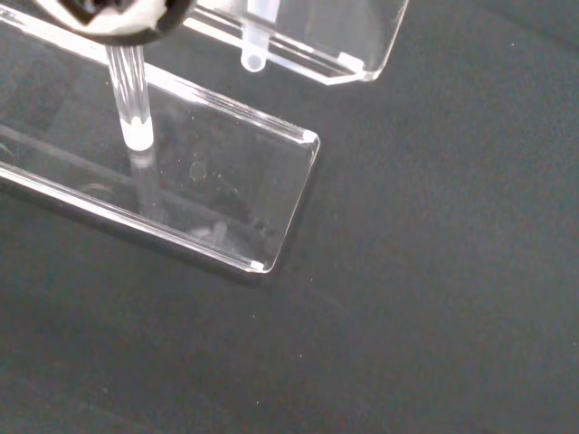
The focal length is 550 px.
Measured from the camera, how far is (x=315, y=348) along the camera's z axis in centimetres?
30.4

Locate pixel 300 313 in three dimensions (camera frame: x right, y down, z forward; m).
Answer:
(0.005, 0.054, 0.309)

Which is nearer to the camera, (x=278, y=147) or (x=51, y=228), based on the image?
(x=51, y=228)

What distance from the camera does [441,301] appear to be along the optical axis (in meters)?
0.326

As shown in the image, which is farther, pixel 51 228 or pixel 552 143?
pixel 552 143

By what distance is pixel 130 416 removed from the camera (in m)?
0.277

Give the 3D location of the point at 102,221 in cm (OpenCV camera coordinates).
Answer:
(-10.4, 0.2, 30.6)

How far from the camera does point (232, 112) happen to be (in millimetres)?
342

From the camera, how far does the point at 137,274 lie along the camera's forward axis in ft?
0.985

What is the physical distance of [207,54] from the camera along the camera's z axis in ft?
1.159

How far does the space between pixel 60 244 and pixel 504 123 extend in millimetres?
290

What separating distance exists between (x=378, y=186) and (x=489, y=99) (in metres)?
0.109

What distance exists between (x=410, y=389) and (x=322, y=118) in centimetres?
17.1

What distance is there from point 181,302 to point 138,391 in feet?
0.161

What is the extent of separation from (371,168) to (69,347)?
200 mm

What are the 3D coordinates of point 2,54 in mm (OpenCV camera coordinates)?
(-170, -96, 328)

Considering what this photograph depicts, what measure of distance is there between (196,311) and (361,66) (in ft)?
0.622

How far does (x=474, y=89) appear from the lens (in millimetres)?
382

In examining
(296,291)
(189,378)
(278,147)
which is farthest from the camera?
(278,147)

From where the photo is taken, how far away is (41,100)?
323mm

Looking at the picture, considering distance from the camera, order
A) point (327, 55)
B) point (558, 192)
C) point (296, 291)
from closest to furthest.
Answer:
point (327, 55), point (296, 291), point (558, 192)

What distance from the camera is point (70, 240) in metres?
0.300

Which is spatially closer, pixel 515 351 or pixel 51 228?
pixel 51 228
